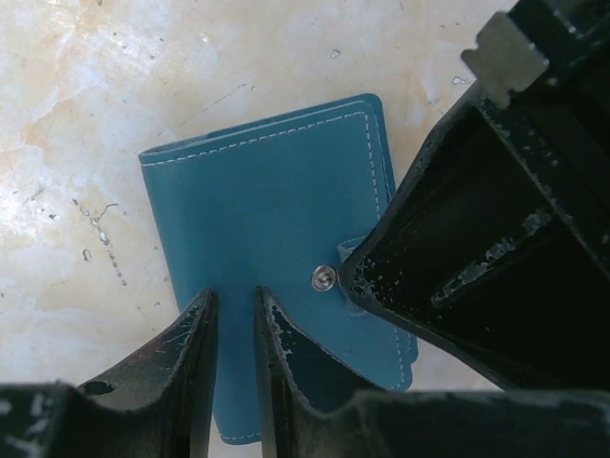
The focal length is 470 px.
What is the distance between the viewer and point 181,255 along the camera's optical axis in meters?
0.142

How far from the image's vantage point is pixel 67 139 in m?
0.133

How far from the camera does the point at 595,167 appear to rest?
0.067m

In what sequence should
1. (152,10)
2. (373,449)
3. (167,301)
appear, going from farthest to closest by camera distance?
(167,301), (152,10), (373,449)

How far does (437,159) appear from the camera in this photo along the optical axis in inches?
3.70

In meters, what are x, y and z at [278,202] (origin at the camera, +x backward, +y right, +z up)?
(-0.147, -0.009, 0.008)

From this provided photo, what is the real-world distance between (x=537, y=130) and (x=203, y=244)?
9.8cm

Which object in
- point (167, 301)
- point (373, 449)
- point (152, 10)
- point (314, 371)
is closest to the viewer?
point (373, 449)

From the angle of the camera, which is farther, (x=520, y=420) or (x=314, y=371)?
(x=314, y=371)

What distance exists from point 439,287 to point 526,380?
25 mm

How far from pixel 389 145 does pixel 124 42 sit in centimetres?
9.2

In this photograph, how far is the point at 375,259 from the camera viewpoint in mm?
127

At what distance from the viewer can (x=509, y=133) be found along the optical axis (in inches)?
2.96

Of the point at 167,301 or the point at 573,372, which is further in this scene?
the point at 167,301

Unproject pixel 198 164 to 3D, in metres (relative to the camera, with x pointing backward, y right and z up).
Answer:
(-0.137, -0.032, 0.019)

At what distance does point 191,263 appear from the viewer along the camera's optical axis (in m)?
0.144

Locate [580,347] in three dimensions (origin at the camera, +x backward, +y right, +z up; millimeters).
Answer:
(-87, 47, -21)

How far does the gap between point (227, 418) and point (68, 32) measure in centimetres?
13.2

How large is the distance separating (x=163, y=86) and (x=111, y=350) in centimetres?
8.9

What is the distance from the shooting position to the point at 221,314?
0.150m

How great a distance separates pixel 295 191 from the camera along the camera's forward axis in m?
0.148

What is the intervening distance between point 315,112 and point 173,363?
92 millimetres

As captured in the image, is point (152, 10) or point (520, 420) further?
point (152, 10)
